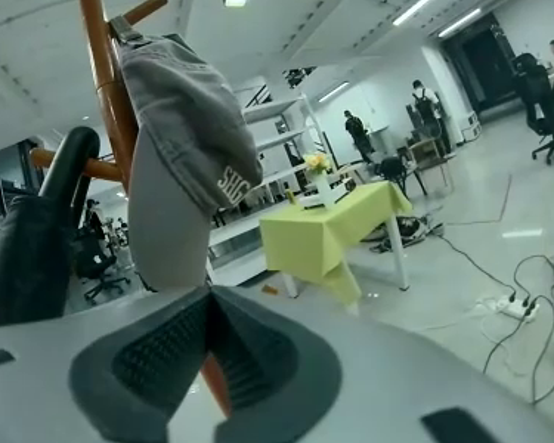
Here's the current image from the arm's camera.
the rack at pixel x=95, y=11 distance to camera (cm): 12.0
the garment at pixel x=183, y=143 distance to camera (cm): 14.0
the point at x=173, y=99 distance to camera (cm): 13.0
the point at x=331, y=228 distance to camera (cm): 115.4
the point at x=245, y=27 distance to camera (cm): 205.7
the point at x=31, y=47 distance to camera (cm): 74.5
